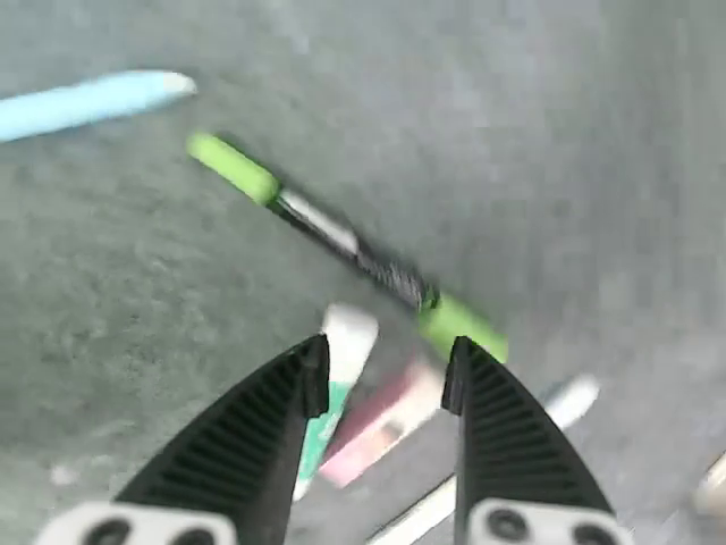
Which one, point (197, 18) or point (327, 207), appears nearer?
point (197, 18)

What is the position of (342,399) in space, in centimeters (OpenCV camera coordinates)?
(-1.3, 5.0, 20.2)

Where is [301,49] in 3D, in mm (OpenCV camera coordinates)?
(-23, -71, 163)

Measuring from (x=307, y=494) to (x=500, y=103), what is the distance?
0.187 m

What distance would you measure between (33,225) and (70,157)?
2.7 cm

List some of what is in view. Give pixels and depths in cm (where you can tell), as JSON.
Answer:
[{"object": "blue pen", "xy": [81, 103], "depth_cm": 15.2}, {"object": "green pen", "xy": [339, 237], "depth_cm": 18.1}, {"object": "white-and-green stick", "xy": [335, 382]}]

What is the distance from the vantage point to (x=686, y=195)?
20.9cm

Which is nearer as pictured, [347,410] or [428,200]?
[428,200]

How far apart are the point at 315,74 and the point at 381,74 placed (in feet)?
0.072

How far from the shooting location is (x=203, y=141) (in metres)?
0.162

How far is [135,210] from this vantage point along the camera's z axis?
173mm

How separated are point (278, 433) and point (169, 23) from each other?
12.7 centimetres

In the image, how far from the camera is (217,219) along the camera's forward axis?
18.0 centimetres

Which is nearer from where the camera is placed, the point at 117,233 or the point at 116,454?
the point at 117,233

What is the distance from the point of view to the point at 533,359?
0.745ft

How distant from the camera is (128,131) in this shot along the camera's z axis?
164 mm

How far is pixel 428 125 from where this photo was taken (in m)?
0.180

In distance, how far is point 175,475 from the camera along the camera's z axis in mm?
83
